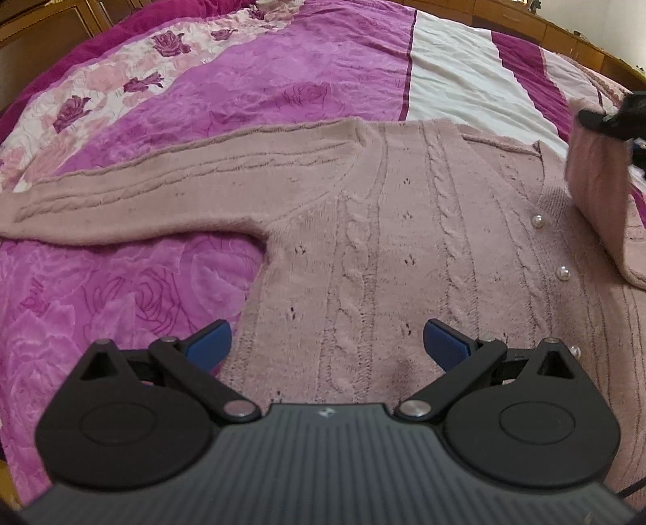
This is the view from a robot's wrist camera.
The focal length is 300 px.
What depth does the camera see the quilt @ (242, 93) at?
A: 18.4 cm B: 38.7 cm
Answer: B
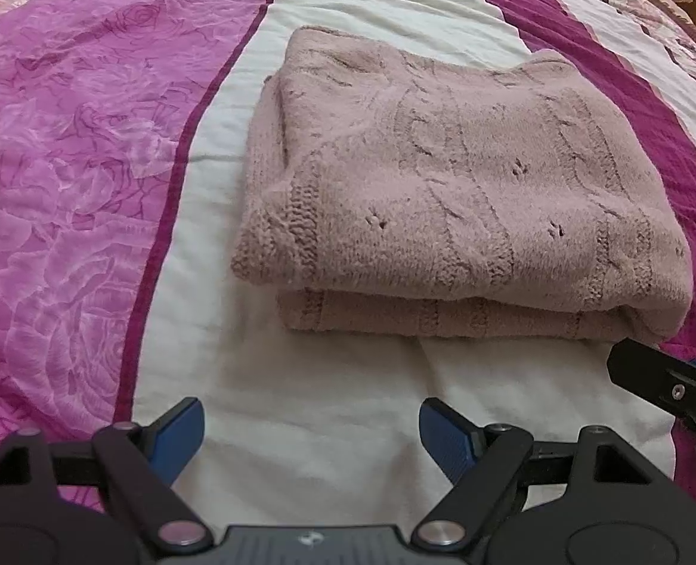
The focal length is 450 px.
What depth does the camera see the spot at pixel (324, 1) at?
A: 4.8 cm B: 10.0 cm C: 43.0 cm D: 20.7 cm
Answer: C
